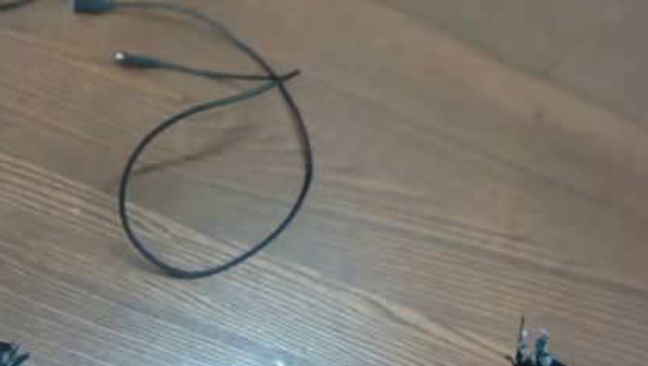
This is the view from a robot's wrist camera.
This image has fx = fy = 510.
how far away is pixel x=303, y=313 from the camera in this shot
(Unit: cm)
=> Close to 40.7 cm.
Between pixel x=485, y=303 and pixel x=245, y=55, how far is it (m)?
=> Just about 0.333 m.
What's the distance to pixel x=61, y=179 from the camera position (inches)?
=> Estimated at 15.0 in.
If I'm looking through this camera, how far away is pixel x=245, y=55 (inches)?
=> Pixel x=245, y=55 sits about 20.3 in away.
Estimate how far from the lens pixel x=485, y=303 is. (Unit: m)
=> Maybe 0.481 m.
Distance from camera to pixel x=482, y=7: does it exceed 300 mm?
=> yes
